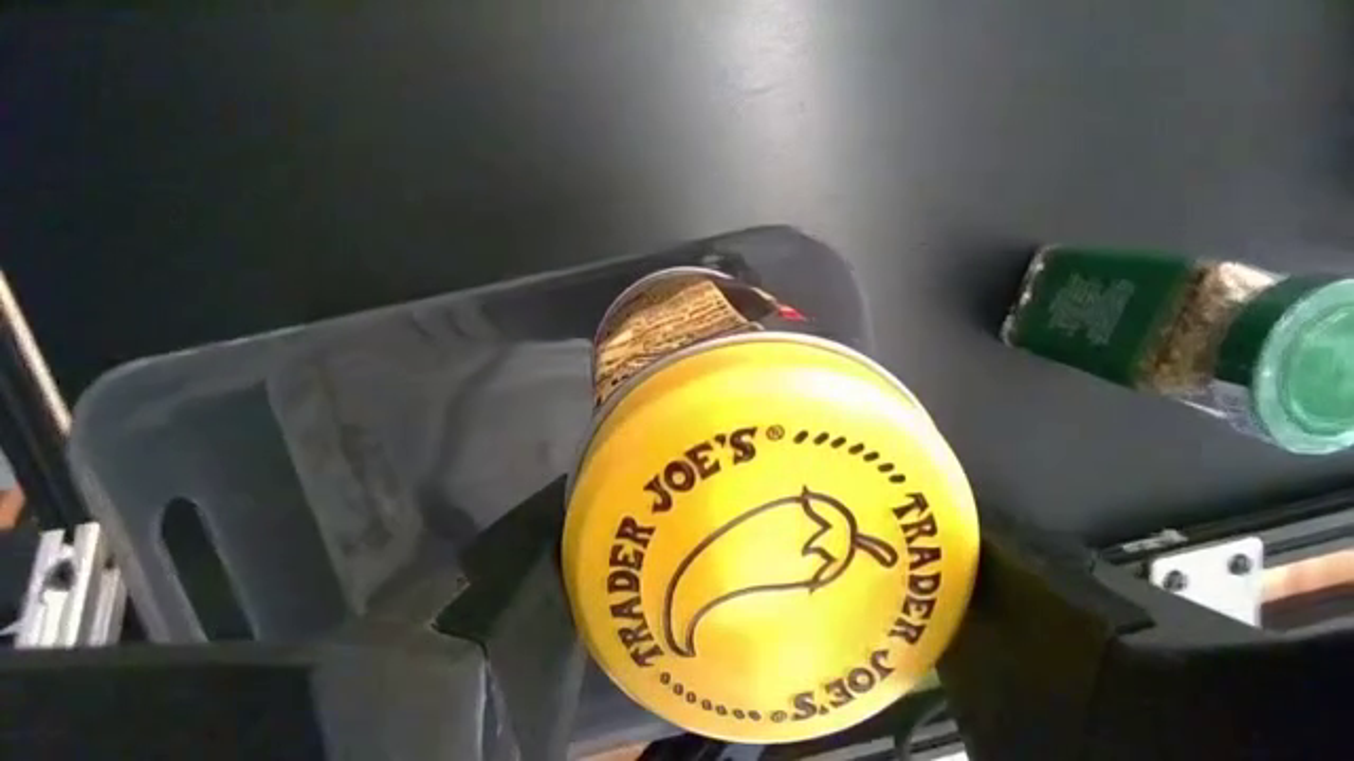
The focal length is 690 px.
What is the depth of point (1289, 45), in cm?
25.8
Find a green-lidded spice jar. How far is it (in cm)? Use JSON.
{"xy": [1219, 335], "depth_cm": 18.0}
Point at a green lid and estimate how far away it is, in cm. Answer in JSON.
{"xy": [1285, 356], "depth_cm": 16.7}
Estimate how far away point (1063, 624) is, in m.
0.07
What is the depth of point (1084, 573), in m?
0.07
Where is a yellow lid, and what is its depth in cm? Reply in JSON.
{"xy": [773, 521], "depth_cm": 7.5}
